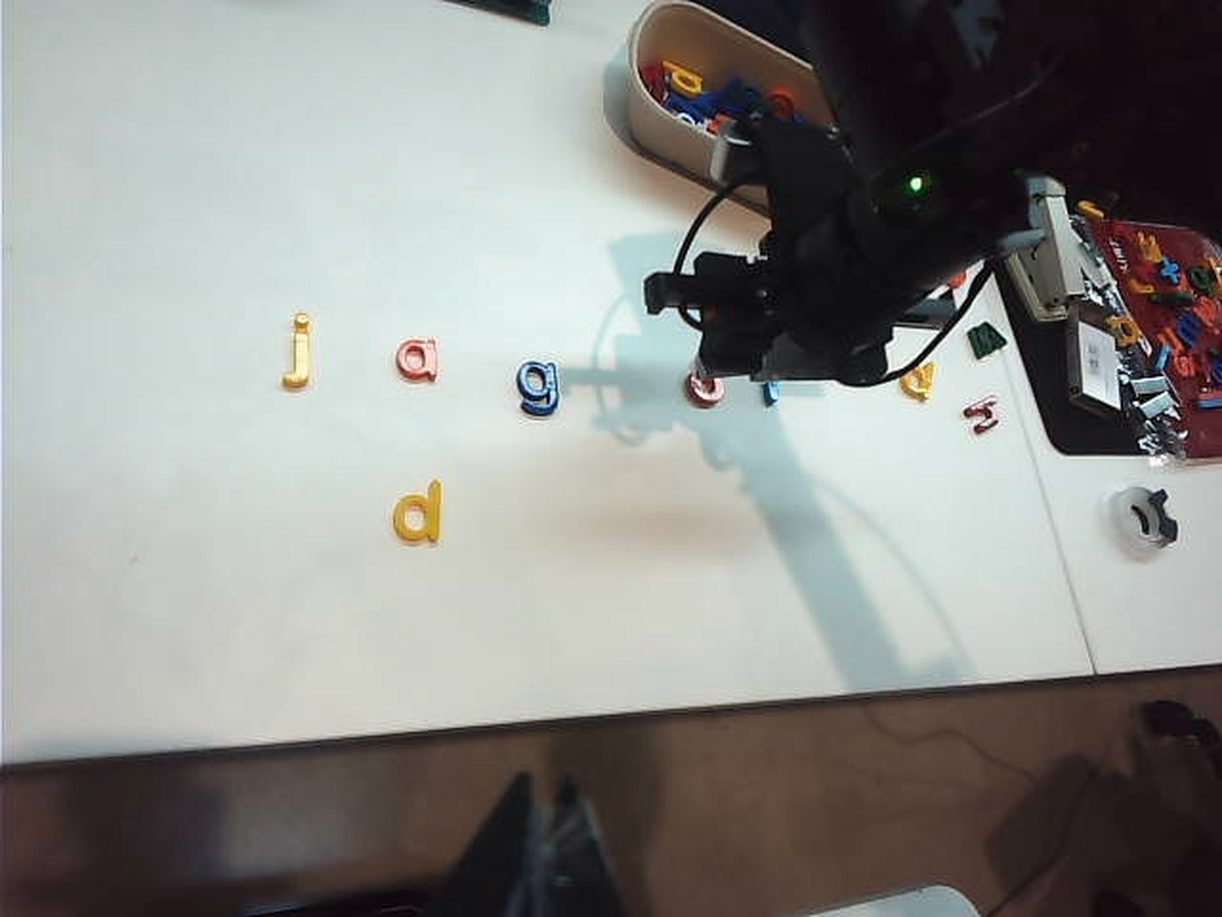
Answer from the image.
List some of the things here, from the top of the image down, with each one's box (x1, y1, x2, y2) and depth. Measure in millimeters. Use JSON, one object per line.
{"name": "beige plastic bin", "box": [628, 0, 832, 183], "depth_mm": 612}
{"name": "yellow plastic letter", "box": [663, 61, 703, 97], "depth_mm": 625}
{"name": "yellow plastic letter", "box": [283, 313, 311, 390], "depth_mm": 445}
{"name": "yellow plastic letter", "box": [393, 480, 441, 543], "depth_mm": 449}

